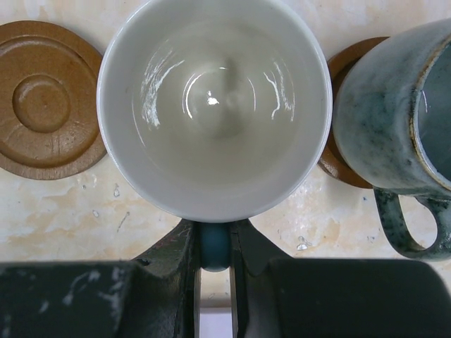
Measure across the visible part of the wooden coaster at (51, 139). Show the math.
Real span ≈ 10.7 cm
Edge pixels: (53, 24), (53, 179)
Span in the image = 179 - 24 = 155 px
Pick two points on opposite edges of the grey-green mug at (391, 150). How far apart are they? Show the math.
Real span ≈ 12.3 cm
Edge pixels: (391, 37), (391, 245)
Span in the image = 245 - 37 = 208 px
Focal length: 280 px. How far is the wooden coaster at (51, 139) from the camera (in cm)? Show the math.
Depth = focal length * real span / span in the image = 280 * 10.7 / 155 = 19.3 cm
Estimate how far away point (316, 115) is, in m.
0.105
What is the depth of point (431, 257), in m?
0.143
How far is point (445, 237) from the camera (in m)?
0.136
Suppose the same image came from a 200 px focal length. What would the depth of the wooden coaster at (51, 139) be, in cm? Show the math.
Depth = focal length * real span / span in the image = 200 * 10.7 / 155 = 13.8 cm
